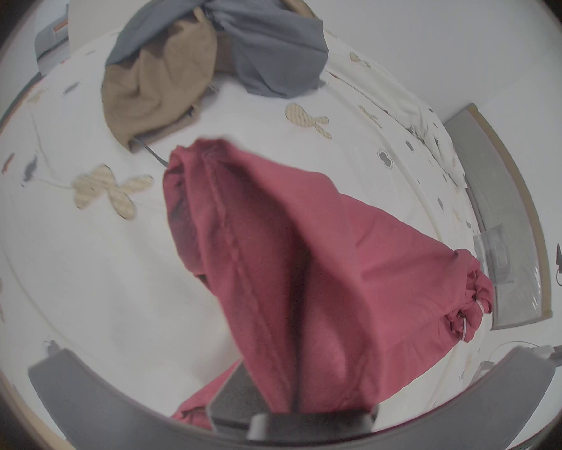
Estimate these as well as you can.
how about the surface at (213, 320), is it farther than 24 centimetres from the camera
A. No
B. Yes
A

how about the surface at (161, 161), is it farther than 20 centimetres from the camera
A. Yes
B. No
B

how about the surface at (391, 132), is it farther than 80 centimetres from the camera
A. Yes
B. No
B

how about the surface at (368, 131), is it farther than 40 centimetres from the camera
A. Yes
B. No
B

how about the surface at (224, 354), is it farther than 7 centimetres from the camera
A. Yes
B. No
A

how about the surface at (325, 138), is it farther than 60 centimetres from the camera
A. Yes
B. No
B

